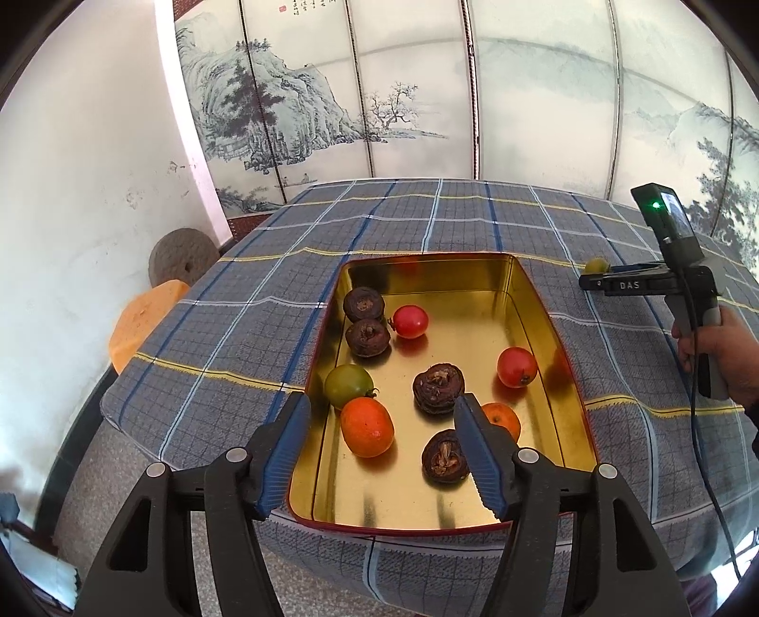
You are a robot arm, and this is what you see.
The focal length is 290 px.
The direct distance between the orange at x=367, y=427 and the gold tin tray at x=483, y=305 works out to 7.2 inches.
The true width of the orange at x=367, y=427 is 1.3 inches.
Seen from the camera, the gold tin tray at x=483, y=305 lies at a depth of 11.3 inches.
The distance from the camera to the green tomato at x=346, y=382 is 8.0 inches.
